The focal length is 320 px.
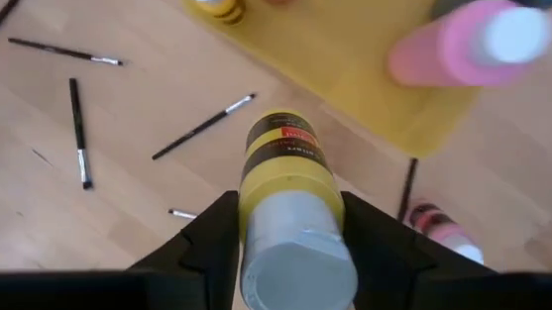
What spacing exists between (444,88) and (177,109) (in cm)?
27.7

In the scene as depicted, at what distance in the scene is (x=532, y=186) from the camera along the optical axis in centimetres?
33.7

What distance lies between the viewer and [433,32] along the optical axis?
8.09 inches

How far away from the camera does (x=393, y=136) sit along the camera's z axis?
337 mm

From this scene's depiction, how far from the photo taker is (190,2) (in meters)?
0.327

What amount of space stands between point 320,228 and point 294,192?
15mm

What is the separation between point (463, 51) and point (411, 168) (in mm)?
176

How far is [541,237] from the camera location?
347 millimetres

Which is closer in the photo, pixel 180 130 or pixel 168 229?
pixel 180 130

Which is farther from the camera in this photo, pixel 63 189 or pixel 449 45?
pixel 63 189

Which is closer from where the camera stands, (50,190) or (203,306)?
(203,306)

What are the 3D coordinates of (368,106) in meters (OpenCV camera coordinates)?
(0.094, -0.050, 0.333)

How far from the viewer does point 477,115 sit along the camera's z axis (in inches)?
12.88

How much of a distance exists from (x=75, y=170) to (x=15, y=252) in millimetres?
158

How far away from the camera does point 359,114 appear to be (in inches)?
13.24

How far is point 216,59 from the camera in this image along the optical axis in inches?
13.29

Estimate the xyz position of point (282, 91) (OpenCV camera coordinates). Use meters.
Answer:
(0.007, -0.067, 0.339)

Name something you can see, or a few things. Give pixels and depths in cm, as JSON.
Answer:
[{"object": "white cap", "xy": [290, 208], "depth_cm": 8.2}]
